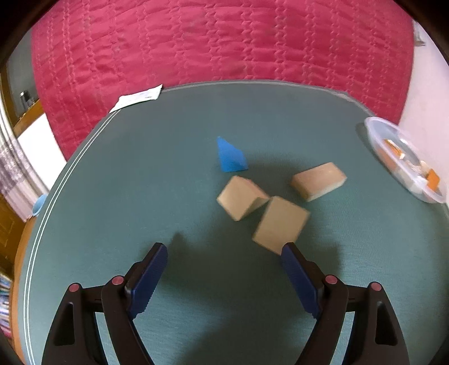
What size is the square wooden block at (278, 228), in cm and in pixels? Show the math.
Physical size ≈ 3.9 cm
Edge pixels: (268, 249), (292, 203)
Size in pixels = √((292 − 268)² + (249 − 203)²) = 52 px
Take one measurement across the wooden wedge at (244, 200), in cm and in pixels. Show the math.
Physical size ≈ 3.3 cm
Edge pixels: (227, 183), (254, 210)
Size in pixels = √((254 − 227)² + (210 − 183)²) = 38 px
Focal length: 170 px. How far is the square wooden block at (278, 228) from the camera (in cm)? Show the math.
Depth = focal length × physical size / size in pixels = 170 × 3.9 / 52 = 12.8 cm
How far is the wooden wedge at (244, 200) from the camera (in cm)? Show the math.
Depth = focal length × physical size / size in pixels = 170 × 3.3 / 38 = 14.8 cm
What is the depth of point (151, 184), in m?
0.175
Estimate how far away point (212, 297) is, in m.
0.104
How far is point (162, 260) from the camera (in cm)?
10.2
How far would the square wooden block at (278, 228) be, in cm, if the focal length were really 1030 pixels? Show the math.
Depth = focal length × physical size / size in pixels = 1030 × 3.9 / 52 = 77.2 cm
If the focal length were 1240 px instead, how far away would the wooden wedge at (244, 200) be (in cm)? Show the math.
Depth = focal length × physical size / size in pixels = 1240 × 3.3 / 38 = 107.7 cm
